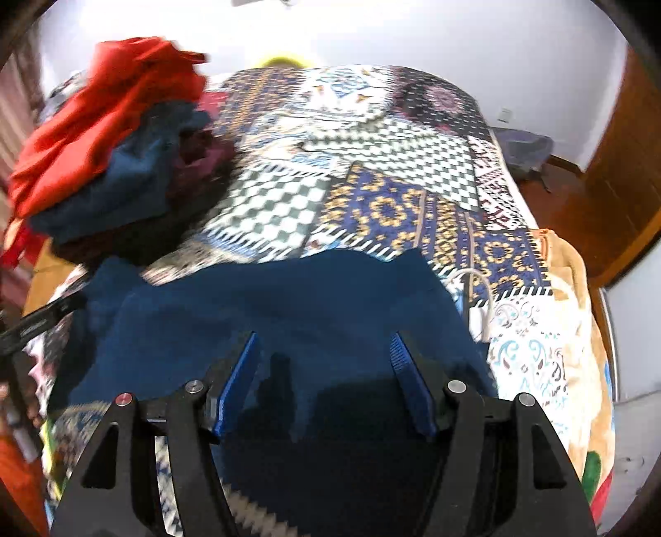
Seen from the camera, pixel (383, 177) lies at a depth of 12 inches.
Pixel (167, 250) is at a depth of 11 inches.
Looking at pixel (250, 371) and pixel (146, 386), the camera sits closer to pixel (250, 371).
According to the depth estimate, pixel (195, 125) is 10 inches from the camera.
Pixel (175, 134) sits 9 inches from the camera.
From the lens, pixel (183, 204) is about 10 inches away.
